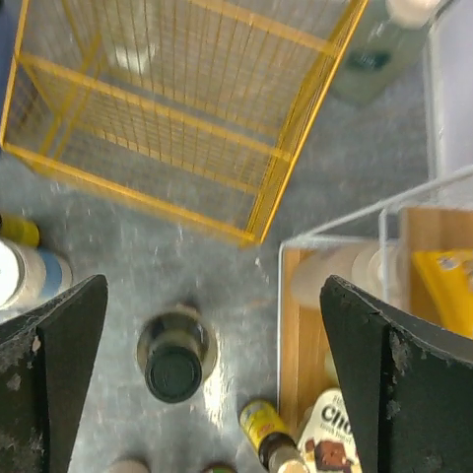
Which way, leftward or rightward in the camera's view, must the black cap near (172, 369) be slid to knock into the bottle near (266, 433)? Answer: Rightward.
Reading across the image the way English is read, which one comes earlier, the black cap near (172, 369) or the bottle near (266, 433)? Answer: The black cap.
